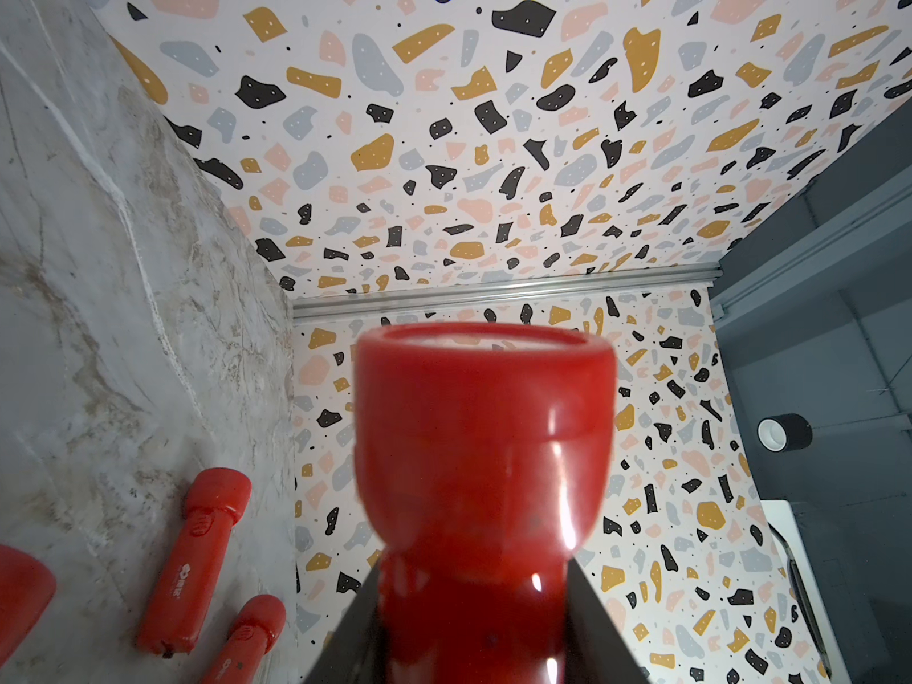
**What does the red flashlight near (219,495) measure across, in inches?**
~1.4 in

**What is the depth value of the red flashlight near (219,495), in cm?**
~31.5 cm

